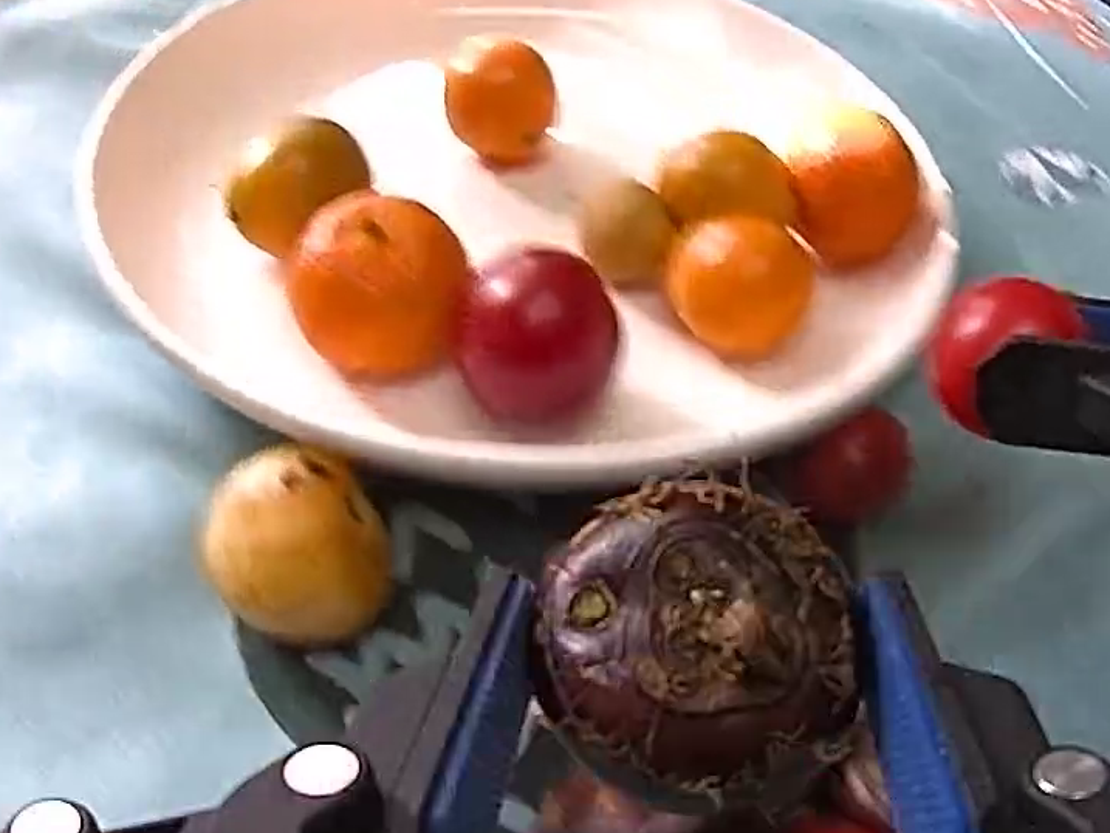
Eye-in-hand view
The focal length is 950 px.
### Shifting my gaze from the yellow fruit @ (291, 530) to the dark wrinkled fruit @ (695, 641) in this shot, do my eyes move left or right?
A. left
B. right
B. right

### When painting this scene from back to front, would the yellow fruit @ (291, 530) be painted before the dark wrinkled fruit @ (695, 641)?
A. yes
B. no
A. yes

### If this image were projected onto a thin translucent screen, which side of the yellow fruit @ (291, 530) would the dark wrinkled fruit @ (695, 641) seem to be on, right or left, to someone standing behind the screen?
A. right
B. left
B. left

